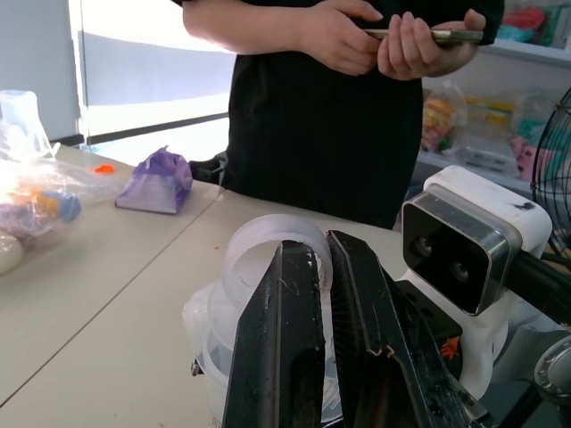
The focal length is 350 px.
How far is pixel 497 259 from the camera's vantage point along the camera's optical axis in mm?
116

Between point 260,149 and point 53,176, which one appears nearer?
point 53,176

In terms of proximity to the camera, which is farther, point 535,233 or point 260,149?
point 260,149

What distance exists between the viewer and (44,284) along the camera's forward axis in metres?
0.37

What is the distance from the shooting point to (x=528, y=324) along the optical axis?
194 millimetres

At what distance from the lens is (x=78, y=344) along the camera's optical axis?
1.036 feet

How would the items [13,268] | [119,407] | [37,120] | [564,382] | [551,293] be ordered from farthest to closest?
[37,120] → [13,268] → [119,407] → [564,382] → [551,293]

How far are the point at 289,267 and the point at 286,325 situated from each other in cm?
1.6

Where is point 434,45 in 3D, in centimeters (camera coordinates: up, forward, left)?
(20.9, 42.2, -18.3)

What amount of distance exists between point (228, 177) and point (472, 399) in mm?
610

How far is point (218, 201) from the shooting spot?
623mm

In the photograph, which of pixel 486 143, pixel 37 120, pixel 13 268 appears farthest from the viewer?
pixel 486 143

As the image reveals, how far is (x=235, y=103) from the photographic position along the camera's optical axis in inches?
25.58

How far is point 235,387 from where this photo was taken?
0.196 feet

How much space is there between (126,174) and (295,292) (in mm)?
562

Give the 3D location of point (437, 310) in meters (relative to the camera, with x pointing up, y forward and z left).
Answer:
(-0.042, 0.155, -0.068)

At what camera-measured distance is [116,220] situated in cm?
50.2

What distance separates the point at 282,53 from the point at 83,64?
0.60 metres

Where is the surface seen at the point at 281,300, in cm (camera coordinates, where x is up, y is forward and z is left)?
(-1.6, 6.7, 0.1)

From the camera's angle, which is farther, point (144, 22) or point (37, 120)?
point (144, 22)

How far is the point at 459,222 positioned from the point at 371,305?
7.6cm

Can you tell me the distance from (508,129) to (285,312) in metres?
1.50

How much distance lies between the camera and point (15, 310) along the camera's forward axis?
0.33m
